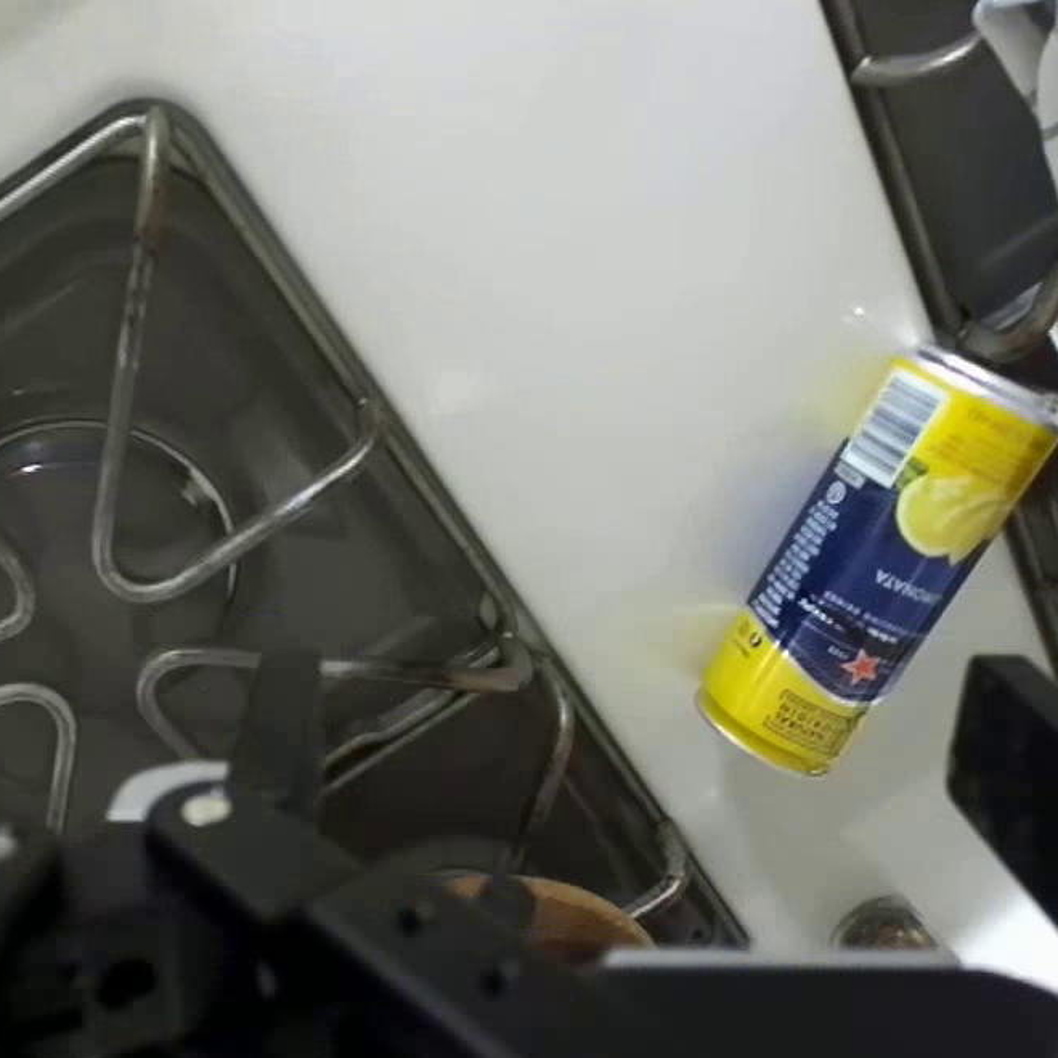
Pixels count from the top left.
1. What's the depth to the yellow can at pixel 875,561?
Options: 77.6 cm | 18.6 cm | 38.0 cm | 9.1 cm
38.0 cm
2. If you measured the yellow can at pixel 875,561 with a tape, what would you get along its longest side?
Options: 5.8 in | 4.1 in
5.8 in
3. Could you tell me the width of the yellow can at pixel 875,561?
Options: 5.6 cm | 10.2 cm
5.6 cm
